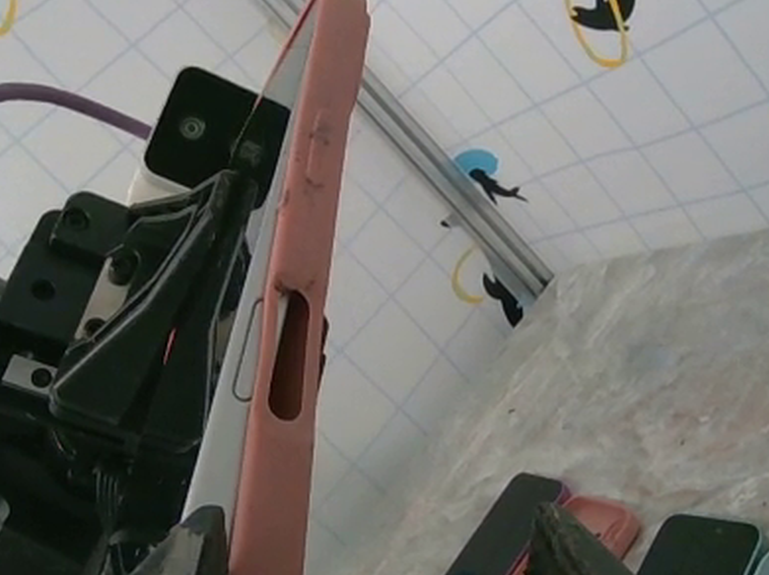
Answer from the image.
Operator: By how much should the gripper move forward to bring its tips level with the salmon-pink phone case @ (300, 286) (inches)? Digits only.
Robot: 1.6
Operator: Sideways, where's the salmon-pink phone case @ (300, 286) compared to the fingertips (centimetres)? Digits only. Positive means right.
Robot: -1.3
